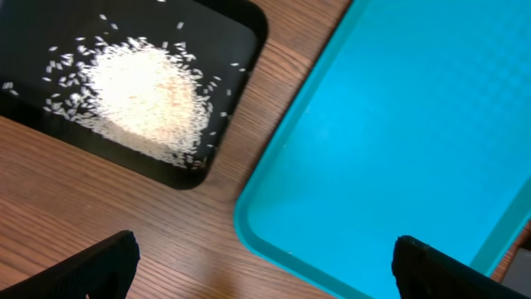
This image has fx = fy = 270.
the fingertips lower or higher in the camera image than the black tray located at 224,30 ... lower
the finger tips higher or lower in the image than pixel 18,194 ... lower
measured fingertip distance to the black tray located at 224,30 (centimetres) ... 24.6
